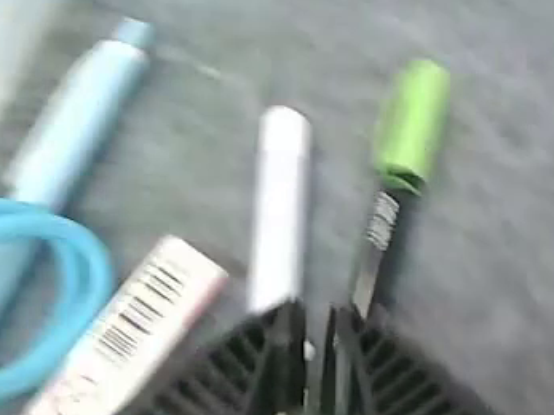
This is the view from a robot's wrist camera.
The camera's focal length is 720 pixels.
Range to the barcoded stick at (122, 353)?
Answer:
16.9 cm
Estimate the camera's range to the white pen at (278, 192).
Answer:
19.5 cm
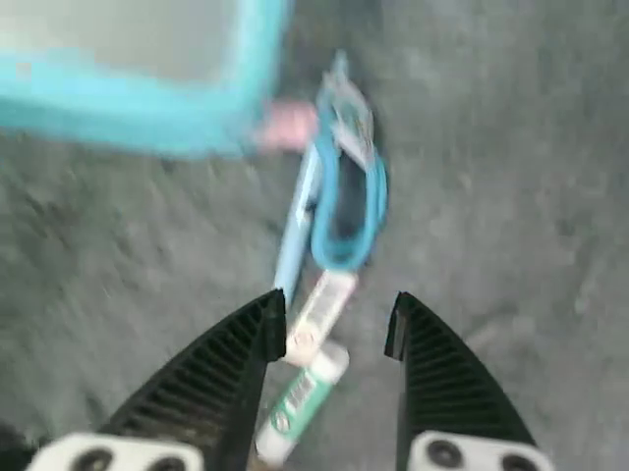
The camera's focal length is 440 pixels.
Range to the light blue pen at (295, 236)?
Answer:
22.2 cm
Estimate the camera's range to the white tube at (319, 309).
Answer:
22.2 cm
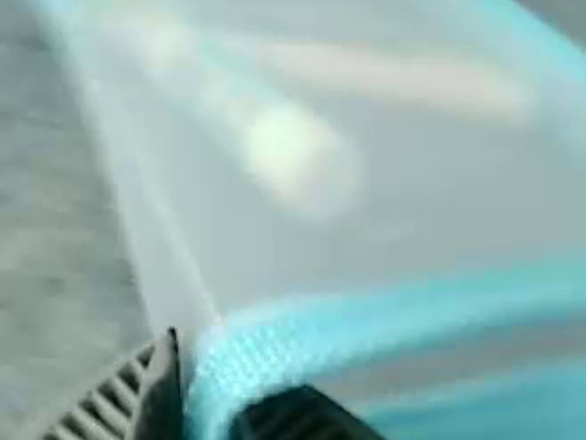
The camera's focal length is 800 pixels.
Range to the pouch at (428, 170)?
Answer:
20.4 cm
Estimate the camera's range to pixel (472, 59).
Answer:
23.4 cm
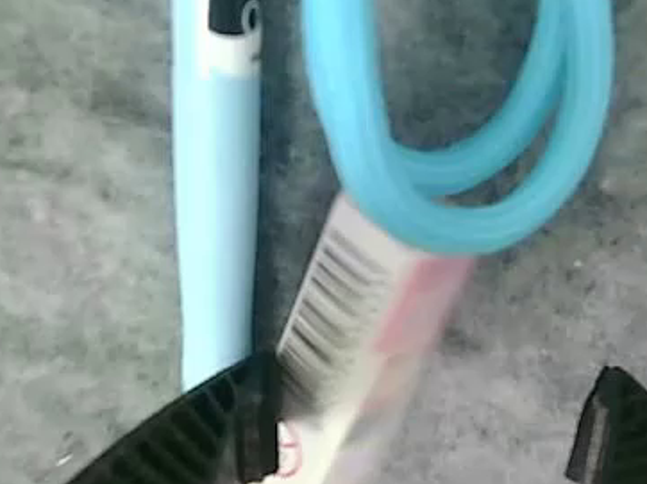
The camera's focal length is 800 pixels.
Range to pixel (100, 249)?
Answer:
12.0 cm
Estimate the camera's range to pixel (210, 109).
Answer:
10.3 cm
